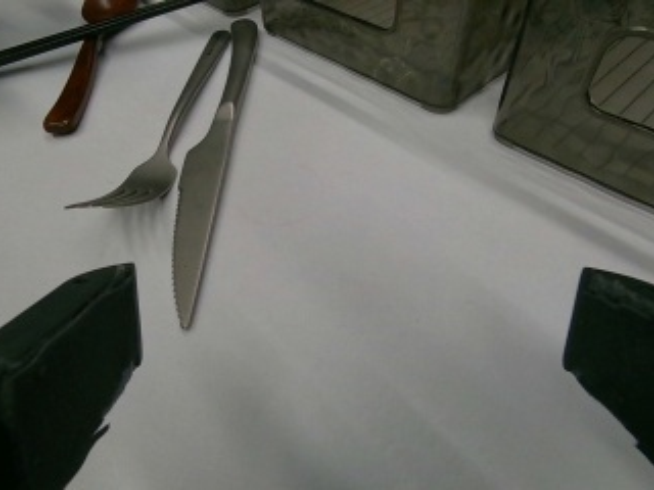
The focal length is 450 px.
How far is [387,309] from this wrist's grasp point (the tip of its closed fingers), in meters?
0.049

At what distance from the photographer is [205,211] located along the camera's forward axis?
187 millimetres

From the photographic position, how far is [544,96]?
18.4cm

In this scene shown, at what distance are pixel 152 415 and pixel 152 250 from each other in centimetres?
6.8

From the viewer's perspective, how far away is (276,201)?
19.2cm

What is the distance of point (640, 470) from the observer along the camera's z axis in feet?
0.396

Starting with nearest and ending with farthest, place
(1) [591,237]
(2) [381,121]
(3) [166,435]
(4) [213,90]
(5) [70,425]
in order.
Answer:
(5) [70,425] < (3) [166,435] < (1) [591,237] < (2) [381,121] < (4) [213,90]

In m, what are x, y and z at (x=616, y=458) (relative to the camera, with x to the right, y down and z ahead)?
(0.078, 0.057, 0.122)

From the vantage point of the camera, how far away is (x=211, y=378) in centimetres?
14.2

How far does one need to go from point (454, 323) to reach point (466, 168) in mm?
79

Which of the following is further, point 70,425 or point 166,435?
point 166,435

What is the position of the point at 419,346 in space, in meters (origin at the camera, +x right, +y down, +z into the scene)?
(0.030, 0.033, 0.146)

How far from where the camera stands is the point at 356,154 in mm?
209

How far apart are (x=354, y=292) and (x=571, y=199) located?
0.322 ft

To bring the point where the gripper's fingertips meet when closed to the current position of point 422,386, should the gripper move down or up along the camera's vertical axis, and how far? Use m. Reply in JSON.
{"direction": "down", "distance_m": 0.037}

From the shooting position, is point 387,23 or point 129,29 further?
point 129,29

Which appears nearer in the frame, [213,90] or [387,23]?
[387,23]

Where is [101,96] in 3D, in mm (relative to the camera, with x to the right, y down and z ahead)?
(-133, -87, 253)

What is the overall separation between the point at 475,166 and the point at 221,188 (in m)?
0.113

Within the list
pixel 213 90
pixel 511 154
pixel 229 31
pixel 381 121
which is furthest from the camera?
pixel 229 31

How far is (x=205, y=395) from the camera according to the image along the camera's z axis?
13.9 cm

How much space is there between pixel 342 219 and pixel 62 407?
5.28 inches

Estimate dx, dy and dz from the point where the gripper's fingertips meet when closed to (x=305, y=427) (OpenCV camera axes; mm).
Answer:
(-10, 48, 18)

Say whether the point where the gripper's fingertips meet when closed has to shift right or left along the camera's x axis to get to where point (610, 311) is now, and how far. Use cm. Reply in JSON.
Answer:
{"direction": "right", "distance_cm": 4.7}

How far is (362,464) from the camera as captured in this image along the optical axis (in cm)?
12.4

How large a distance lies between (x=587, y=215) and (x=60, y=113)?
260 mm

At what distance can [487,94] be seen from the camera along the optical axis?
0.763ft
